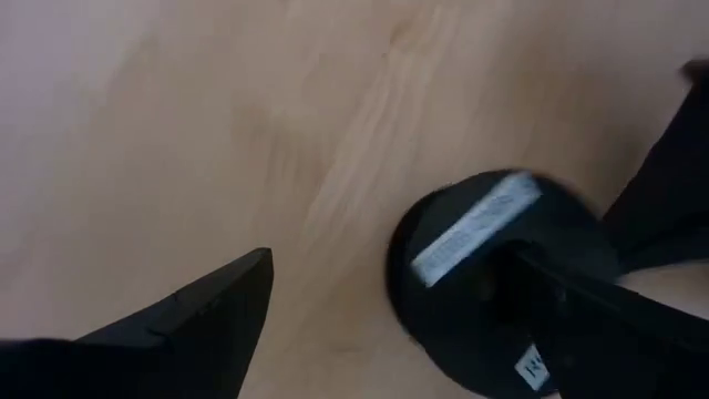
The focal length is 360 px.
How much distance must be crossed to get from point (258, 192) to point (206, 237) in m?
0.024

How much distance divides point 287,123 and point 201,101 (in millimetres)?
33

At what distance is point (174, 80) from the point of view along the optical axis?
0.133 m

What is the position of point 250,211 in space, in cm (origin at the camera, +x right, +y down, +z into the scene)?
(-3.9, 0.3, 13.1)

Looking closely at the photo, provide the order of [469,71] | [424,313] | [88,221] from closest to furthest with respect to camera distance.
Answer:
[424,313] < [88,221] < [469,71]

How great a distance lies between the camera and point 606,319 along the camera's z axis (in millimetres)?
69

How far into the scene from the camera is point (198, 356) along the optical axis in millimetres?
66

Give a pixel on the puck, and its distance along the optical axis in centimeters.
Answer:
[486, 261], 10.5 centimeters

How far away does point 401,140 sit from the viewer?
14.0 cm

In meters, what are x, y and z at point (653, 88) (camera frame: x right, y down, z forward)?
(0.130, -0.051, 0.156)

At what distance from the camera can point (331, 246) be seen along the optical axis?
133 mm

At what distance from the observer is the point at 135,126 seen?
0.129m

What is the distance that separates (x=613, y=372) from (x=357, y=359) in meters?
0.082

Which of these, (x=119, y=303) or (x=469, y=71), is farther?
(x=469, y=71)

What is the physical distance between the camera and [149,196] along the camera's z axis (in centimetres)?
12.7

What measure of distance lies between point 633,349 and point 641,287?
106mm

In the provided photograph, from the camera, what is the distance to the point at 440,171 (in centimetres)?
14.1

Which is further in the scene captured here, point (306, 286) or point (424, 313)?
point (306, 286)
